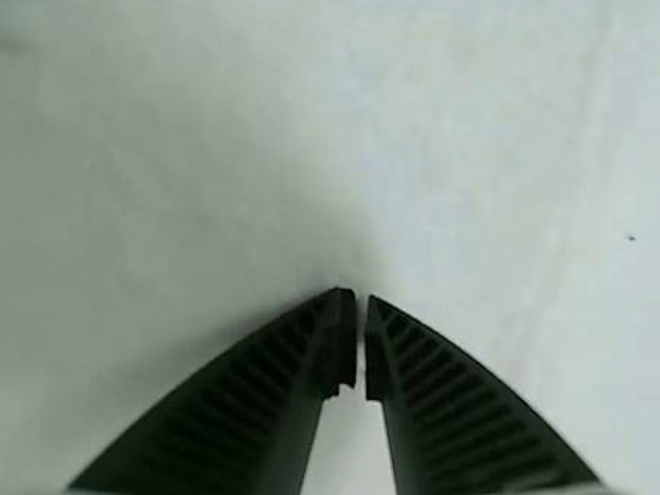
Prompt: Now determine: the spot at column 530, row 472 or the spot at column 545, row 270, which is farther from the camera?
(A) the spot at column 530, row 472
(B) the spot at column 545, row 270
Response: B

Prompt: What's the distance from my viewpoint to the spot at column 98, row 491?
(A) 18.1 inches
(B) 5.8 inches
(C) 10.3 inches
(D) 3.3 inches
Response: D

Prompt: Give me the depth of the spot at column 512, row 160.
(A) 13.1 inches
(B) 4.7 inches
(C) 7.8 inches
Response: B

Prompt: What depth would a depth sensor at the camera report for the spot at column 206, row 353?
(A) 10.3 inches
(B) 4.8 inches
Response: B

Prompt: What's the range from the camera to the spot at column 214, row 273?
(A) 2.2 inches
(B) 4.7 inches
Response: B

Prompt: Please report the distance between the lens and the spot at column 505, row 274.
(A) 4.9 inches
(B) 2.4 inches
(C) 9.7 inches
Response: A

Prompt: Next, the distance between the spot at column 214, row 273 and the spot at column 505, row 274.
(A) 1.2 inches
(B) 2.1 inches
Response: B

